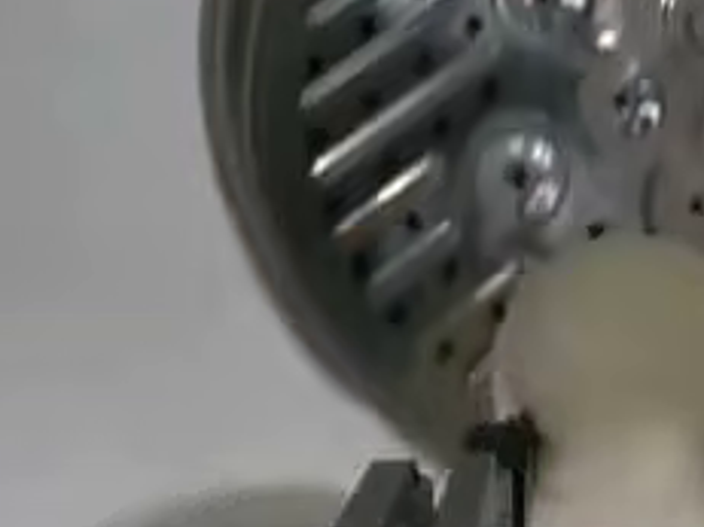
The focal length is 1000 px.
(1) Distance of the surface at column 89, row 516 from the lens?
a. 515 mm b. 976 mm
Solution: a.
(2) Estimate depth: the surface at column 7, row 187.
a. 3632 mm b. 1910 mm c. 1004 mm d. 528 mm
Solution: d.
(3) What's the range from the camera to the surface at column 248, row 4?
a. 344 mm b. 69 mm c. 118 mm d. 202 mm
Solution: a.
